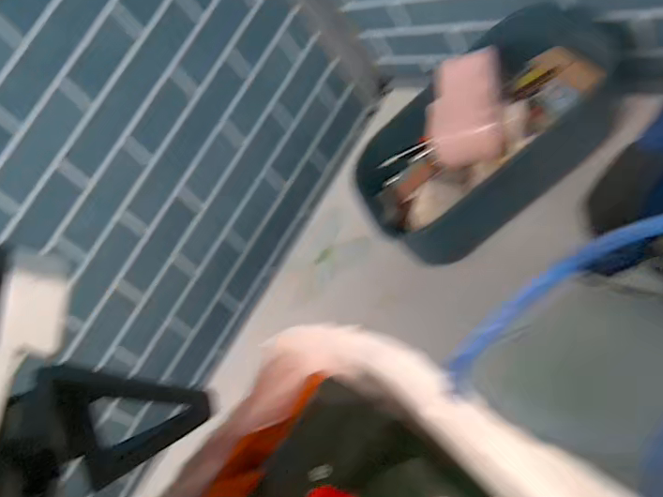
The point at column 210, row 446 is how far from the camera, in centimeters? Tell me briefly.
Close to 25.6cm.
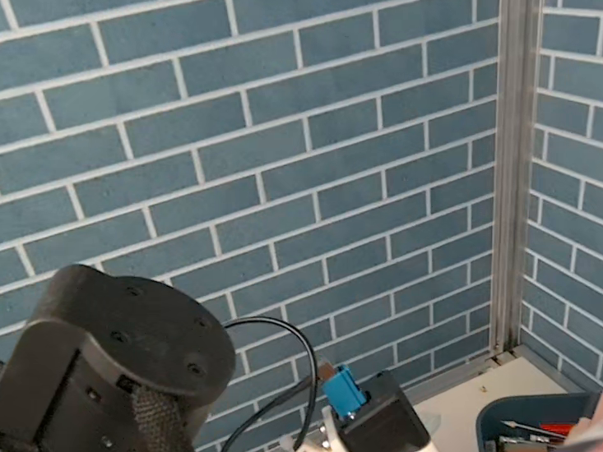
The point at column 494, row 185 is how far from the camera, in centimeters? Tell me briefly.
Close to 74.3cm.
